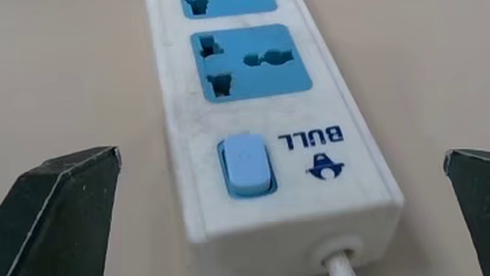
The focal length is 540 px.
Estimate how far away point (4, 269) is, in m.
0.061
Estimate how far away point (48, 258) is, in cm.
6.7
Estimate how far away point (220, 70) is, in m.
0.153
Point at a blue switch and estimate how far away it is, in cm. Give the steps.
Location: (245, 160)
Edge pixels: (224, 170), (268, 160)
Apparent size = √((268 − 224)² + (170 − 160)²) = 45 px
Actual size ≈ 1.1 cm
Distance from the camera = focal length × actual size / apparent size = 540 × 1.1 / 45 = 13.2 cm
